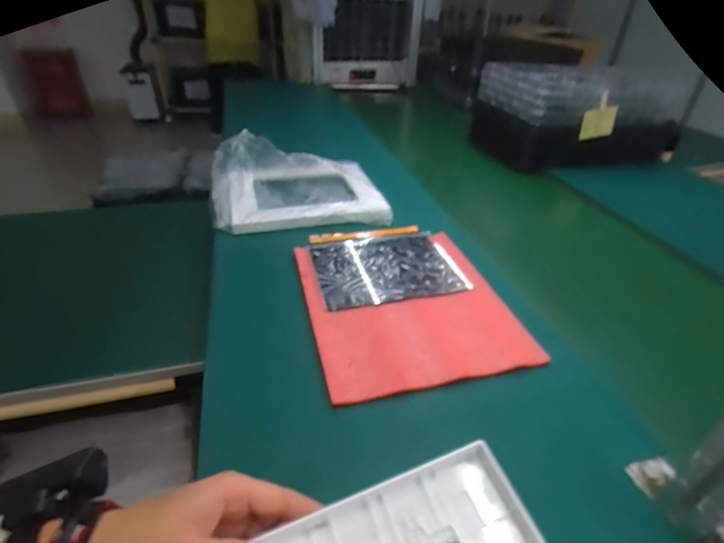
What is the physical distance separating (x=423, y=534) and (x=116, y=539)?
7.92 inches

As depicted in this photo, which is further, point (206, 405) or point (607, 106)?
point (607, 106)

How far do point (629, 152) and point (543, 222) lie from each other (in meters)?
0.331

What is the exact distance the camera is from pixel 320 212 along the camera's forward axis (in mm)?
916

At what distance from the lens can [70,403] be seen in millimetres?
550

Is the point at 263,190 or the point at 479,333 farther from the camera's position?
the point at 263,190

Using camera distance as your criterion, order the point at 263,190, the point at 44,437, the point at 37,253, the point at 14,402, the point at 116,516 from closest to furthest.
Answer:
the point at 116,516 → the point at 14,402 → the point at 44,437 → the point at 263,190 → the point at 37,253

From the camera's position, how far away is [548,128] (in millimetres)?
1224

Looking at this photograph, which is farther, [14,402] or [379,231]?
[379,231]

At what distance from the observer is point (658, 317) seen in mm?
1288

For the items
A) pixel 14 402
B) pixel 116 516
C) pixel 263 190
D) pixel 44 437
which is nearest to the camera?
pixel 116 516

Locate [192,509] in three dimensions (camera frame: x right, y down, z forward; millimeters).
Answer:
(-113, 158, 271)

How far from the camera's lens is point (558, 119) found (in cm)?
119.8

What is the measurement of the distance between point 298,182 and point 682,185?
3.702 feet

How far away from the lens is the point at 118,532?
0.269m

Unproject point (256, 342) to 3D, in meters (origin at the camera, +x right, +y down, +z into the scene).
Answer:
(-0.237, 0.159, 0.916)

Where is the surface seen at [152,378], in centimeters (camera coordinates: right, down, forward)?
(-28.8, 14.7, 56.1)

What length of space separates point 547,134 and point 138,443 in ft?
4.391

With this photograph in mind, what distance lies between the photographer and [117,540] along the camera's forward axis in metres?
0.265

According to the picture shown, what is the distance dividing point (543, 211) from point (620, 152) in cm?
28.4

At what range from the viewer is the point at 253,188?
109.6 cm

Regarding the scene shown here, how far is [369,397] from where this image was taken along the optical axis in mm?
465

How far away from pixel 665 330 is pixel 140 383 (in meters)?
1.449
